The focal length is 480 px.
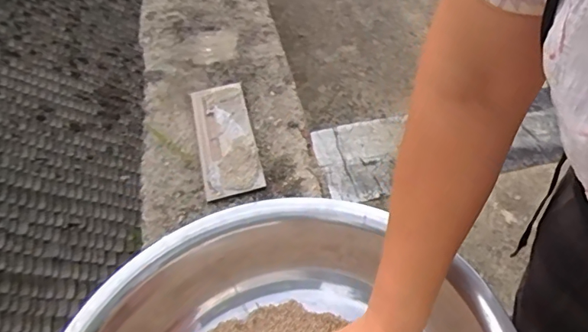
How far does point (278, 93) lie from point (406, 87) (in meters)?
1.030

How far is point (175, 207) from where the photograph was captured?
0.643 meters

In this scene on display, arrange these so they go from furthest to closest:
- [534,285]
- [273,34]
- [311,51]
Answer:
[311,51] → [273,34] → [534,285]

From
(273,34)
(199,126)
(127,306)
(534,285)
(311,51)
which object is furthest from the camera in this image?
(311,51)

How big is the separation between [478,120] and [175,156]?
1.625 ft

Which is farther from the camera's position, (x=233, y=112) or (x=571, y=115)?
(x=233, y=112)

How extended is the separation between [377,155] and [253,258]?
106.3cm

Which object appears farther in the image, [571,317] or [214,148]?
[214,148]

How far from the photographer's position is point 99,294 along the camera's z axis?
43.3 cm

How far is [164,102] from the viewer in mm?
805

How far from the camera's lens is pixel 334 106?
5.551 feet

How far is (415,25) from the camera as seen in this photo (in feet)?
6.771

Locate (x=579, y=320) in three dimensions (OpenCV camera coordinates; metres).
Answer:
(0.301, 0.161, 0.459)

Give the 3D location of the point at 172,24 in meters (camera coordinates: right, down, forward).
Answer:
(-0.224, -0.263, 0.960)

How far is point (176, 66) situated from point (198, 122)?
0.166 meters

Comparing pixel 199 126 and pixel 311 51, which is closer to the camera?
pixel 199 126

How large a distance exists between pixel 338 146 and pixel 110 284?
116.5 cm

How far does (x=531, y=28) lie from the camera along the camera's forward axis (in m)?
0.280

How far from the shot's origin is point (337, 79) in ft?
5.892

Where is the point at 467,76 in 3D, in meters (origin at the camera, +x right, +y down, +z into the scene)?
(0.112, -0.057, 0.303)

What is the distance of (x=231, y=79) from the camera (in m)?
0.811

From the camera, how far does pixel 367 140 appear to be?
5.059 ft

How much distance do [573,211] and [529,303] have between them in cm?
18.3
